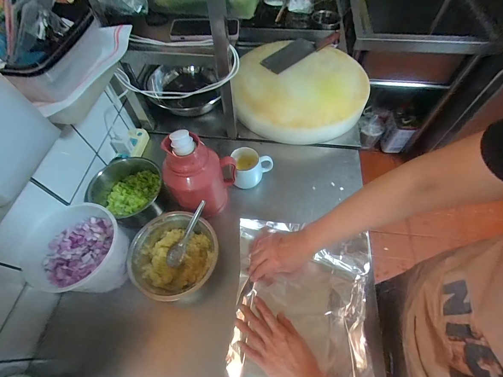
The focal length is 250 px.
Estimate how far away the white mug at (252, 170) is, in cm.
69.1
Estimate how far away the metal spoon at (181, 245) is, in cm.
59.7
